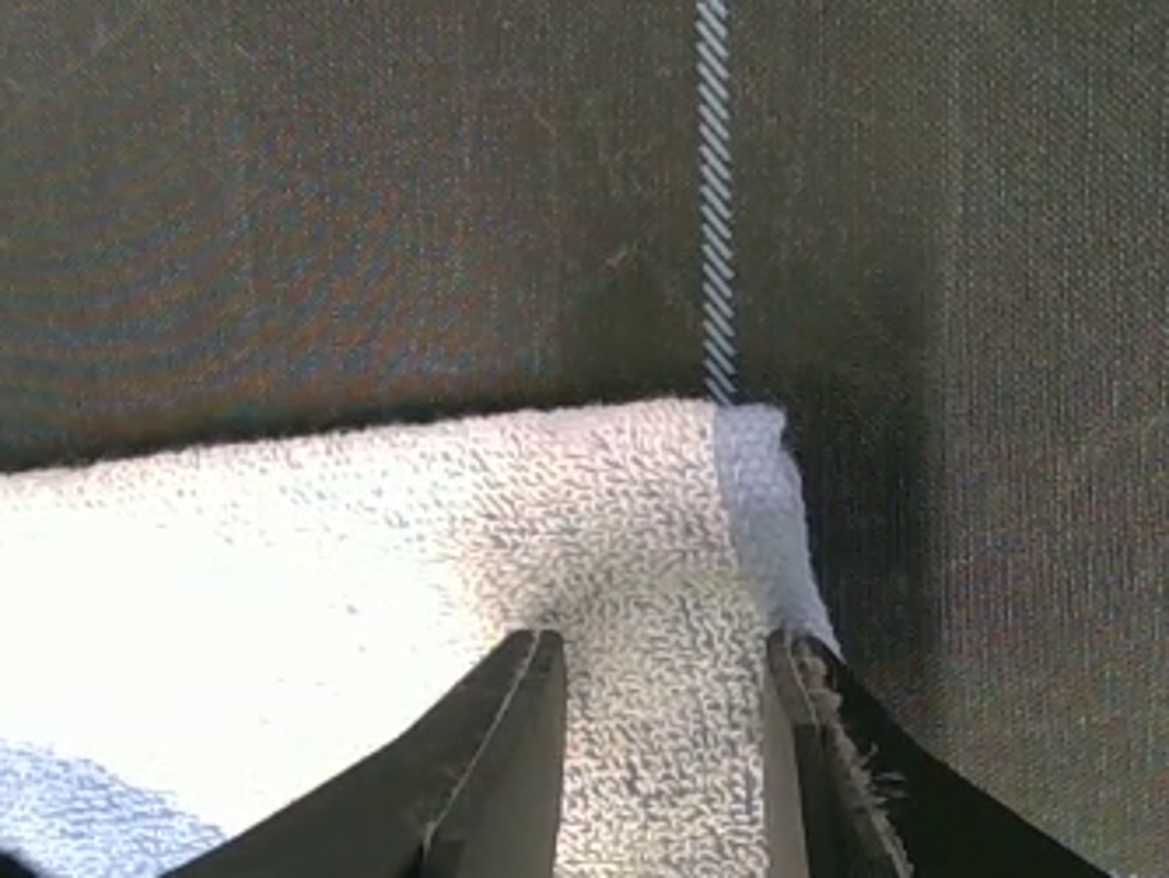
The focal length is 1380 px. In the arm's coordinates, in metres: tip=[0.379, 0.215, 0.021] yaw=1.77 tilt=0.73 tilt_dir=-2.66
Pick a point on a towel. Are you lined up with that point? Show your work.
Towel: pixel (85, 669)
Going straight down, the gripper lands at: (665, 669)
Error right in the image ≈ -0.074 m
Error up in the image ≈ -0.006 m
Image right, in the arm's axes = (cos(yaw), sin(yaw)) = (cos(1.77), sin(1.77)) = (-0.198, 0.980)
Image up, in the arm's axes = (-sin(yaw), cos(yaw)) = (-0.980, -0.198)
Move = error right × image right + error up × image up = -0.074 × (-0.198, 0.980) + (-0.006) × (-0.980, -0.198) = (0.021, -0.071) m
New position = tip + move = (0.379, 0.215) + (0.021, -0.071) = (0.400, 0.144) m
Distance to move = √(0.021² + (-0.071)²) = 0.074 m
Lined up (within 0.02 m)? 0.074 ≥ 0.02, so no
